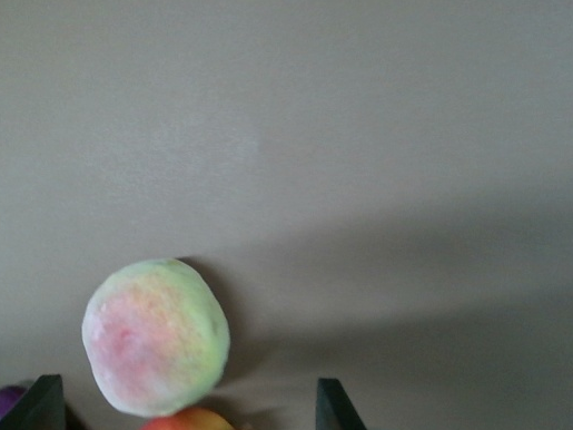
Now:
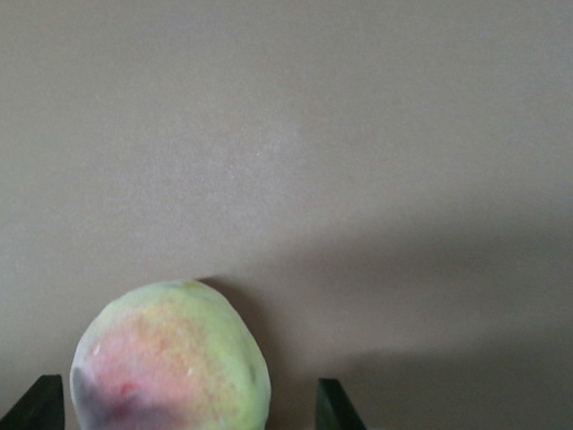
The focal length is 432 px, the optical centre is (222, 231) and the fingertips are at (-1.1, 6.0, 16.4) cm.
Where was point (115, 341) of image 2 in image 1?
[116, 301]
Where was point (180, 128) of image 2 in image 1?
[167, 140]
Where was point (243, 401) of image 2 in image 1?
[206, 345]
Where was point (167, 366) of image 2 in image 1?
[154, 319]
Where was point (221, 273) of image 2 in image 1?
[196, 254]
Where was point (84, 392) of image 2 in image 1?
[93, 337]
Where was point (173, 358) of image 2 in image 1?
[157, 314]
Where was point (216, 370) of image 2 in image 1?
[188, 323]
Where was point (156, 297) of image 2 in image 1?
[146, 271]
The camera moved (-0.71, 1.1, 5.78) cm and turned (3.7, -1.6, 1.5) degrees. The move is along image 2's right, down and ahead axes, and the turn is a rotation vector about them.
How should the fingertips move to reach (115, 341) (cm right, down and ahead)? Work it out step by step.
Match in image 1: (116, 301)
Lens distortion: small
Corrected for the turn = (116, 301) rotated by (-3.7, 1.6, -1.5) degrees = (130, 332)
Shift in x = 130 - 115 = 15 px
Pixels from centre = 130 - 222 = -92 px
Depth = (focal length * move right - pixels from centre * move ahead) / shift = (432 * (-0.71) - (-92) * 5.78) / 15 = (-306.72 - (-531.76)) / 15 = 225.04 / 15 = 15.0 cm
Right of the camera = (x - centre x) * depth / focal length = (115 - 222) * 15.0 / 432 = -3.7 cm
Down from the camera = (y - centre y) * depth / focal length = (341 - 231) * 15.0 / 432 = 3.8 cm
From the fingertips = (right, down, depth) - fingertips = (-3.7, 3.8, 15.0) - (-1.1, 6.0, 16.4) = (-2.6, -2.2, -1.4) cm
Between the fingers? no
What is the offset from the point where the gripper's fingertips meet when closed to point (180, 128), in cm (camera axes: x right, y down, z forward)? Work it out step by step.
Match in image 1: (167, 140)
Lens distortion: small
Corrected for the turn = (167, 140) rotated by (-3.7, 1.6, -1.5) degrees = (178, 170)
Shift in y = 170 - 128 = 42 px
Pixels from centre = 170 - 231 = -61 px
Depth = (focal length * move down - pixels from centre * move ahead) / shift = (432 * 1.1 - (-61) * 5.78) / 42 = (475.2 - (-352.58)) / 42 = 827.78 / 42 = 19.7 cm
Right of the camera = (x - centre x) * depth / focal length = (180 - 222) * 19.7 / 432 = -1.9 cm
Down from the camera = (y - centre y) * depth / focal length = (128 - 231) * 19.7 / 432 = -4.7 cm
From the fingertips = (right, down, depth) - fingertips = (-1.9, -4.7, 19.7) - (-1.1, 6.0, 16.4) = (-0.8, -10.7, 3.3) cm
Between the fingers? no
